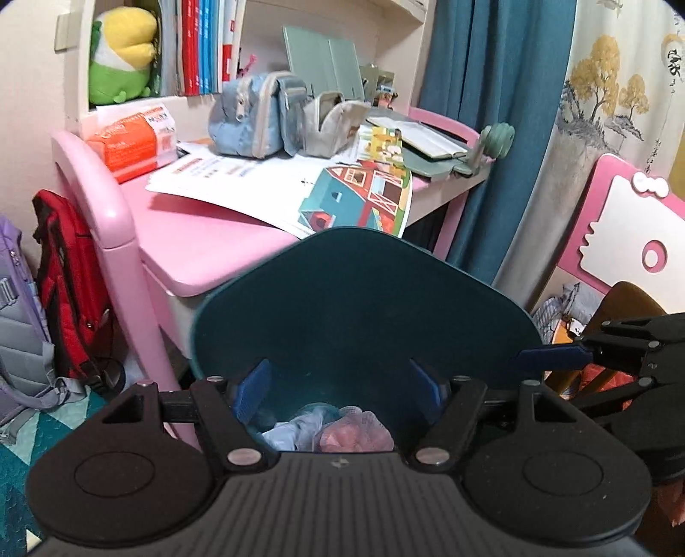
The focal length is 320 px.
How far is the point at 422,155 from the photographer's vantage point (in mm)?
553

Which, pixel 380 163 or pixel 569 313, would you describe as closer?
pixel 380 163

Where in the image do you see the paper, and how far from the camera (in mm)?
[296, 429], 358 mm

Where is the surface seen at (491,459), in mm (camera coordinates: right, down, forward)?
(32, 36, 54)

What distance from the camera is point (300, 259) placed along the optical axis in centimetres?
25.9

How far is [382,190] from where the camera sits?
0.345m

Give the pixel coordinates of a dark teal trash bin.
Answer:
(364, 300)

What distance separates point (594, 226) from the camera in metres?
0.778

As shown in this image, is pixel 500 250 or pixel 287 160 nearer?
pixel 287 160

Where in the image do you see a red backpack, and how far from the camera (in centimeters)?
(69,279), 35.4 centimeters

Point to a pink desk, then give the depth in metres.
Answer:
(206, 240), 0.245 metres

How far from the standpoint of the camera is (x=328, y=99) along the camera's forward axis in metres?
0.365

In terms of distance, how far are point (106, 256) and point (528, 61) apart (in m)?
1.180

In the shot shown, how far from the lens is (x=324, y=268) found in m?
0.289

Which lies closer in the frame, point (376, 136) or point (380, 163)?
point (380, 163)

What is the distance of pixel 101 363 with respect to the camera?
0.416 m

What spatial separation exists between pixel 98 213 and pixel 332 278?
0.705 feet

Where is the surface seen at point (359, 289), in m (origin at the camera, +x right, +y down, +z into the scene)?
(0.020, 0.004, 0.320)

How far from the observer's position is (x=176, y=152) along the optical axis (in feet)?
1.268

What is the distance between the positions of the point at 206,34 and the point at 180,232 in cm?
38.2

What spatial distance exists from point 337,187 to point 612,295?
1.291 feet

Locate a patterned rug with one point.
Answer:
[26, 450]

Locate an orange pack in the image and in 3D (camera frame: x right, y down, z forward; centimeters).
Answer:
[137,137], at (-25.4, -18.6, 31.5)
